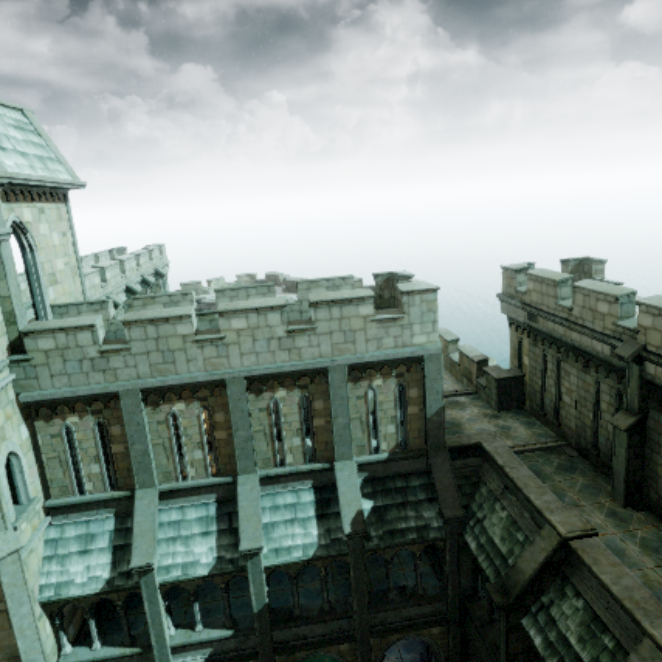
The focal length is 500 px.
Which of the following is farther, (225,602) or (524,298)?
(524,298)

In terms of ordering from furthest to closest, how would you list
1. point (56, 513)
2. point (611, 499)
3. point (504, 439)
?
point (504, 439) → point (56, 513) → point (611, 499)

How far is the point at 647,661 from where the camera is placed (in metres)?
9.44

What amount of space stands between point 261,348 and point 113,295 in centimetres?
1147

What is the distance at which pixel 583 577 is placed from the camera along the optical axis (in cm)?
1214

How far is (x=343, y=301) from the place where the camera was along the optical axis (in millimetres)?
15409

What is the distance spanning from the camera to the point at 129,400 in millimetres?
15338

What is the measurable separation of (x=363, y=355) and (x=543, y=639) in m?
8.63

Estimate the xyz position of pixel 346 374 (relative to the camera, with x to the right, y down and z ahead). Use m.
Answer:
(0.52, 1.38, 15.98)

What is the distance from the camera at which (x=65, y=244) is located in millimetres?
19496

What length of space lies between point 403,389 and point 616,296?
272 inches

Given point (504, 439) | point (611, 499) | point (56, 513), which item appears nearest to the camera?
point (611, 499)

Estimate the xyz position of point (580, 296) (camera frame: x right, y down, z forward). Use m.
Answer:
(8.00, -1.10, 15.71)

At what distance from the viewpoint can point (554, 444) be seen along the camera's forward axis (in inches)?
704

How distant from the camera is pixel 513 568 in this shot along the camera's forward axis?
13.1m

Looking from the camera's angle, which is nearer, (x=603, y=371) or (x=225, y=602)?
(x=603, y=371)

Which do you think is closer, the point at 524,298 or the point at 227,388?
the point at 227,388

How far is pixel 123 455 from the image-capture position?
16010 mm

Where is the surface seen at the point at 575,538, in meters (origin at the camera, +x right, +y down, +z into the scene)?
(6.02, 5.08, 12.29)

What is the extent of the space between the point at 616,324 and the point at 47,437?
17350 millimetres

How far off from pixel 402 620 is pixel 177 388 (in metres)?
10.9

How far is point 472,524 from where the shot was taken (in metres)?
16.2

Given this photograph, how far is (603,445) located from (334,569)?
1111 centimetres
